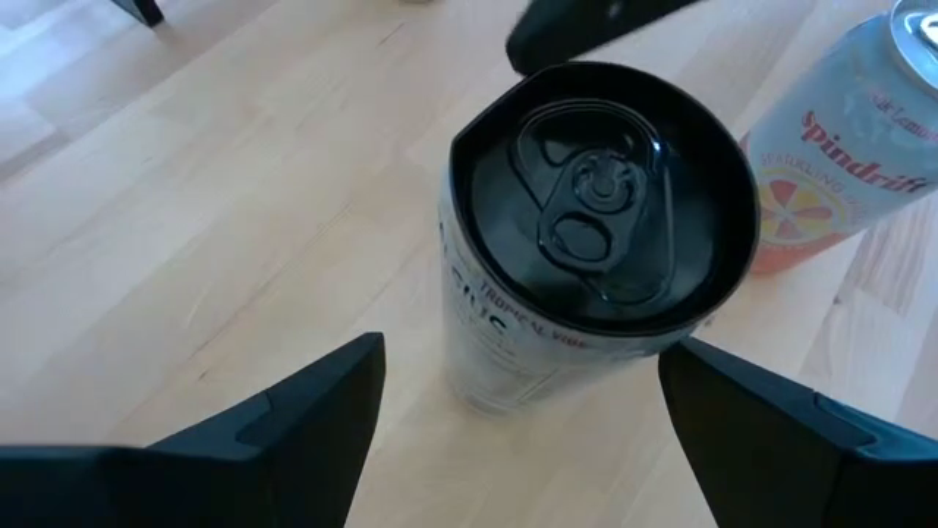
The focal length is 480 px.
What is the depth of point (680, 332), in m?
0.08
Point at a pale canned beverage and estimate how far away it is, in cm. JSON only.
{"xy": [842, 145], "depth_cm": 16.7}
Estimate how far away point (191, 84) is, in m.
0.28
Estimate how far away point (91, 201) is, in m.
0.24
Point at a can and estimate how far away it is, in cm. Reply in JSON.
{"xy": [601, 203], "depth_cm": 8.9}
